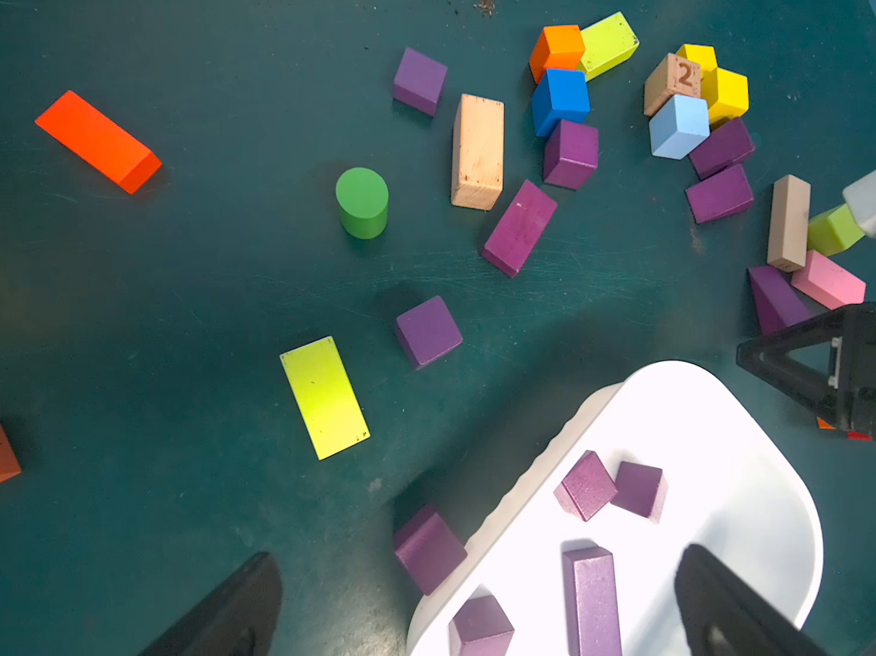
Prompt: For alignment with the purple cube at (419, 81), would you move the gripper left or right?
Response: left

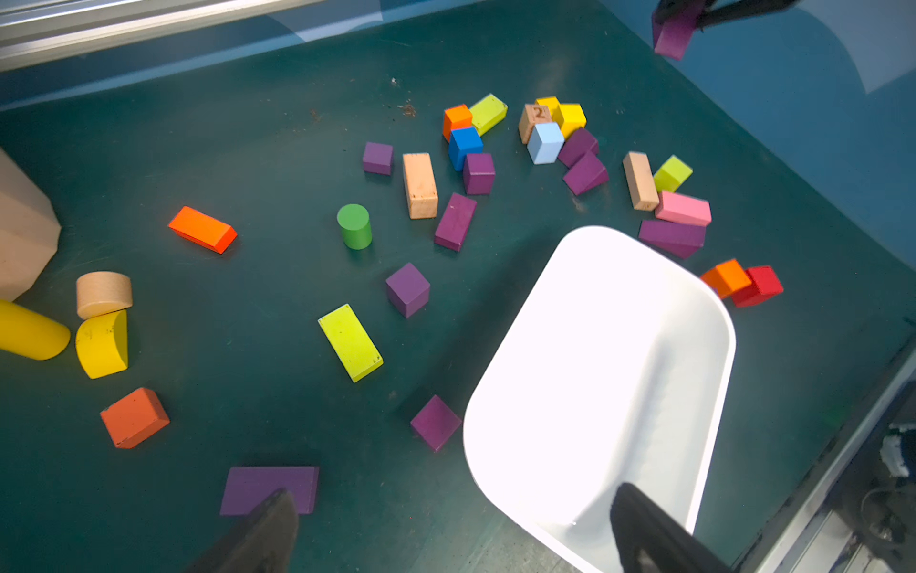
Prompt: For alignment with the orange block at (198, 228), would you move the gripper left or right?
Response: left

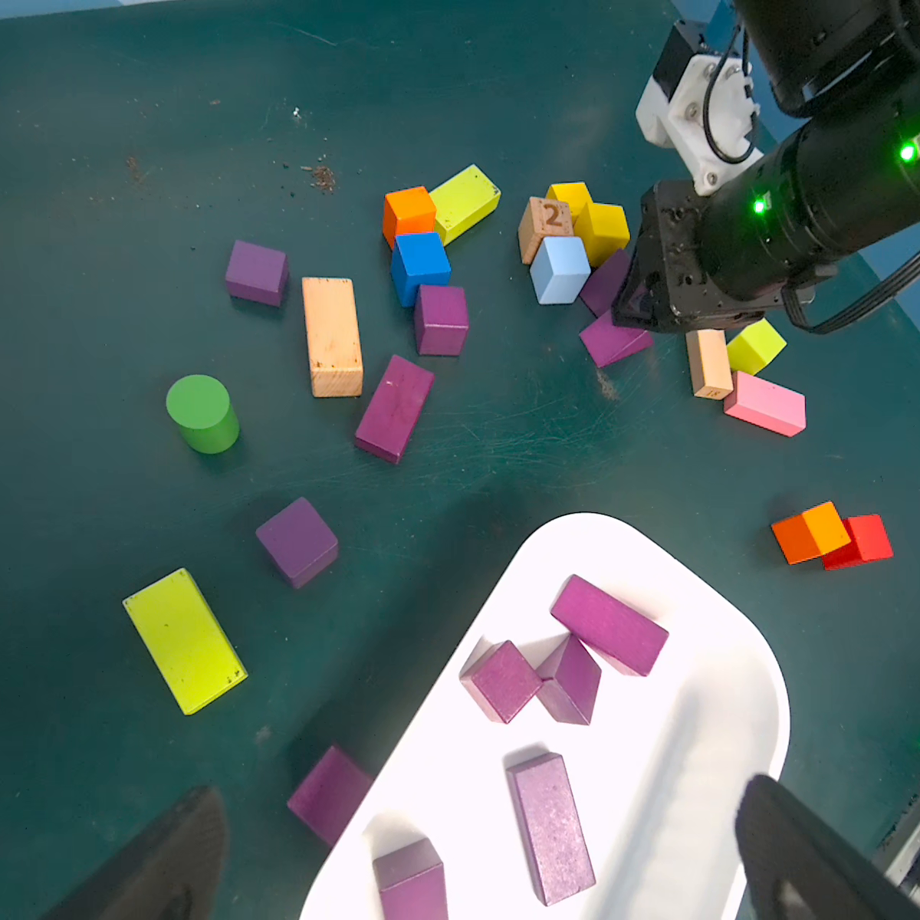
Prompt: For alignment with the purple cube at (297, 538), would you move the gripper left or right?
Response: left

